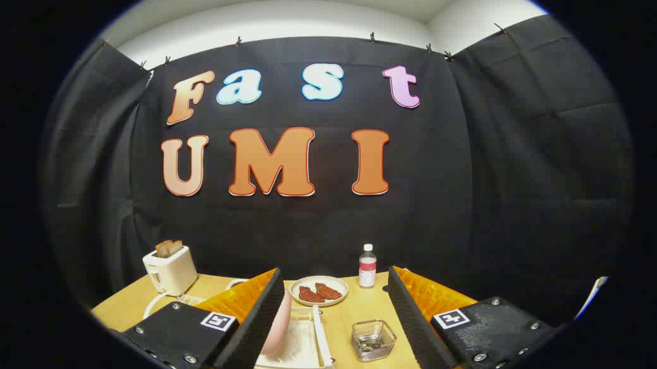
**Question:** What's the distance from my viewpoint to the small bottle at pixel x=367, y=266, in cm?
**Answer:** The small bottle at pixel x=367, y=266 sits about 62.2 centimetres away.

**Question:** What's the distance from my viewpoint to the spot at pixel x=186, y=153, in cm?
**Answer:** The spot at pixel x=186, y=153 sits about 73.8 centimetres away.

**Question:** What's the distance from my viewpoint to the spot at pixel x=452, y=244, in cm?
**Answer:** The spot at pixel x=452, y=244 sits about 81.0 centimetres away.

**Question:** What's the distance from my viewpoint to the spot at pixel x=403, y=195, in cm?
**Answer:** The spot at pixel x=403, y=195 sits about 83.0 centimetres away.

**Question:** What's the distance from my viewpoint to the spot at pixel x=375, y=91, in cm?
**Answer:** The spot at pixel x=375, y=91 sits about 81.9 centimetres away.

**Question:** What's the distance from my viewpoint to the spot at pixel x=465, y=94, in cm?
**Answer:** The spot at pixel x=465, y=94 sits about 79.6 centimetres away.

